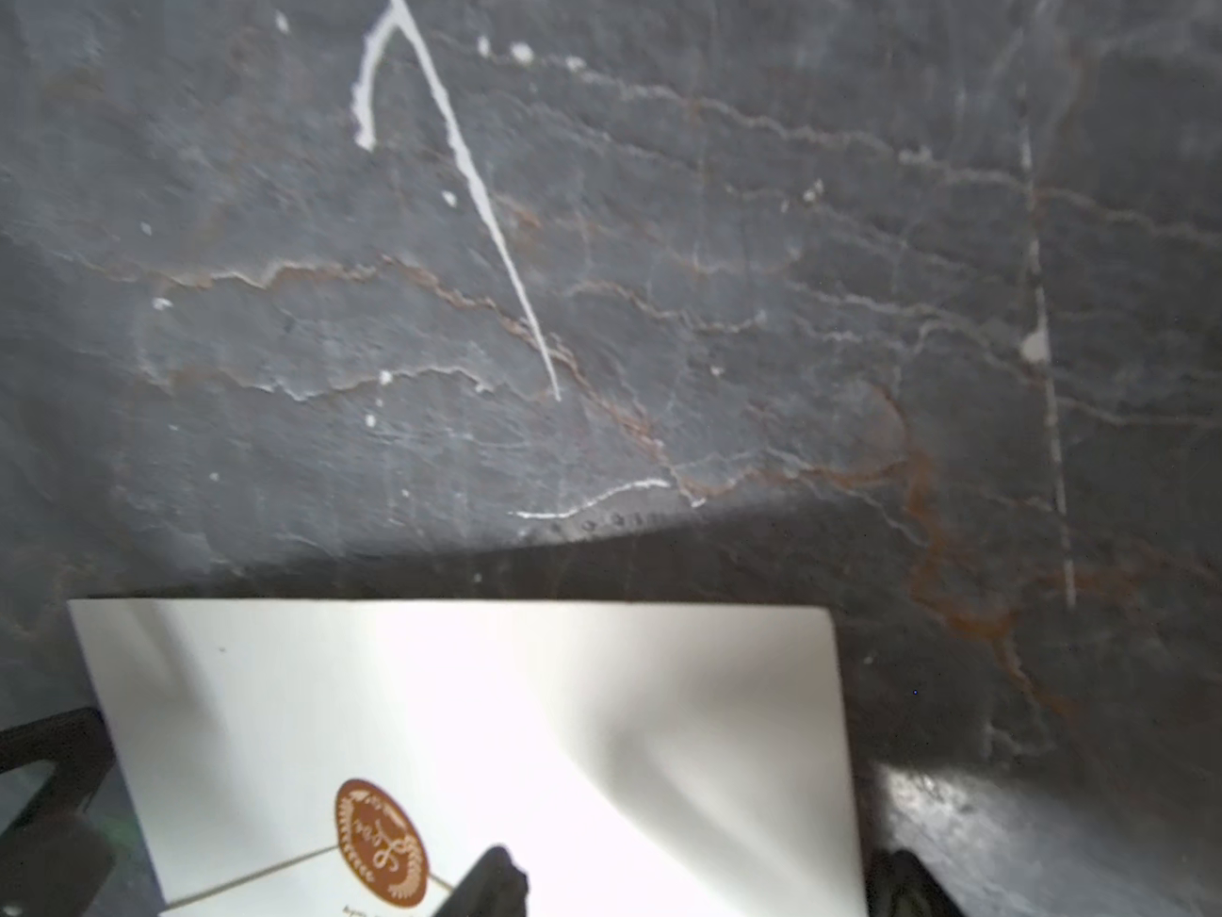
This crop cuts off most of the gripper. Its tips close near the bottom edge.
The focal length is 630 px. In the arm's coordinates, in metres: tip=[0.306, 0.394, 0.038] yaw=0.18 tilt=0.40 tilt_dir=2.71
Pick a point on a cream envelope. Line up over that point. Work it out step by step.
Cream envelope: pixel (621, 739)
Spot straight below the gripper: (749, 784)
Gap right in the image ~ -0.026 m
Gap up in the image ~ 0.004 m
Image right, in the arm's axes = (cos(yaw), sin(yaw)) = (cos(0.18), sin(0.18)) = (0.984, 0.179)
Image up, in the arm's axes = (-sin(yaw), cos(yaw)) = (-0.179, 0.984)
Move = gap right * image right + gap up * image up = -0.026 * (0.984, 0.179) + 0.004 * (-0.179, 0.984) = (-0.026, -0.001) m
New position = tip + move = (0.306, 0.394) + (-0.026, -0.001) = (0.280, 0.393) m
Length of the move = sqrt((-0.026)**2 + (-0.001)**2) = 0.026 m
Lined up before moving (within 0.02 m)? 0.026 >= 0.02, so no
